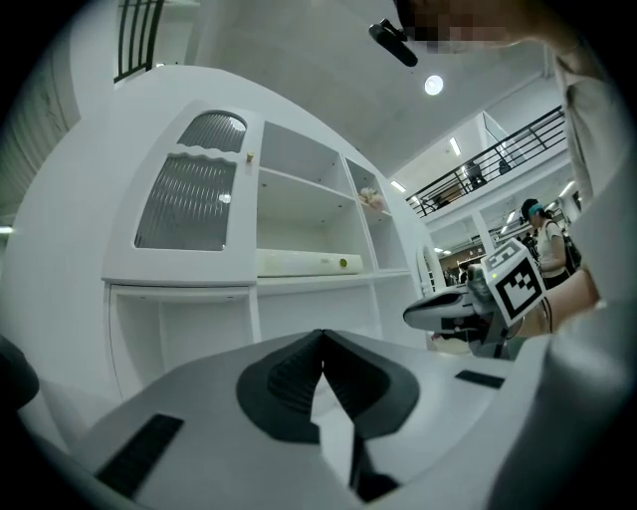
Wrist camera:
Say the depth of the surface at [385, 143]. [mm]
About 3513 millimeters.

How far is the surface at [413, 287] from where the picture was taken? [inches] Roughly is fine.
About 25 inches.

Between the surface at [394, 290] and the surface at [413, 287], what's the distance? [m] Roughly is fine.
About 0.10 meters.

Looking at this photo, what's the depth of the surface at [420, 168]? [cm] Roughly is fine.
About 387 centimeters.

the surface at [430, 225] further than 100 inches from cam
Yes.

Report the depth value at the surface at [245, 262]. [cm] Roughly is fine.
About 26 centimeters.

